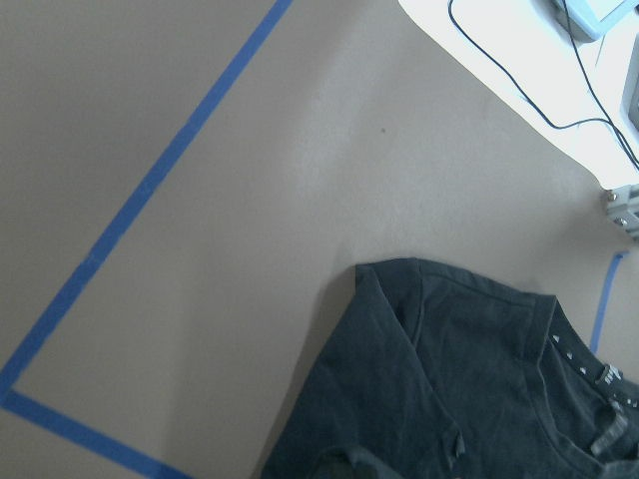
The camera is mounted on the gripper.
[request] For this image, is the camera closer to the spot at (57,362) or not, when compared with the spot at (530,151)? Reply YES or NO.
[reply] YES
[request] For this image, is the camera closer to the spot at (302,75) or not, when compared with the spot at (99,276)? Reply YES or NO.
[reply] NO
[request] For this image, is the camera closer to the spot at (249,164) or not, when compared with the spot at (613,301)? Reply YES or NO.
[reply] YES
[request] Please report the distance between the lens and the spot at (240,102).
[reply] 33.0 cm
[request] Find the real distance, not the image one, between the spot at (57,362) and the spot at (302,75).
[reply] 25.5 cm
